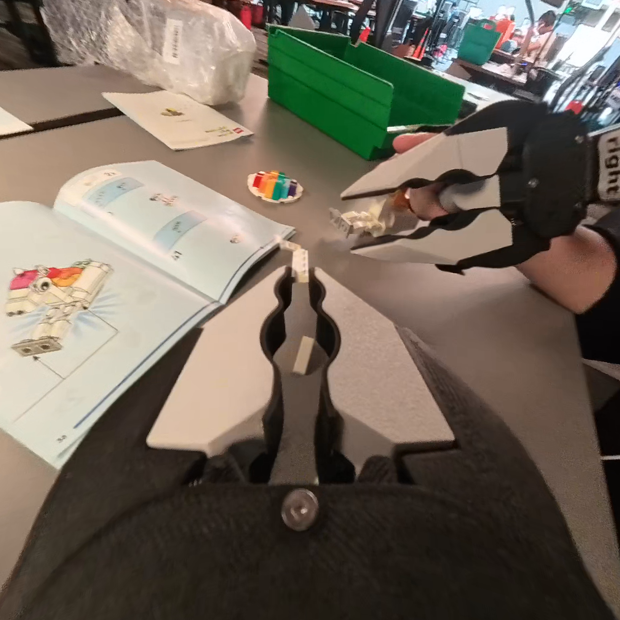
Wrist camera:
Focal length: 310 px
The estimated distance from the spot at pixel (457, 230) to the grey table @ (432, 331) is 4.0 inches.
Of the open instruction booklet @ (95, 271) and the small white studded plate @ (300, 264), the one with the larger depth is the open instruction booklet.
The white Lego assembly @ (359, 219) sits 12.6 inches from the camera.
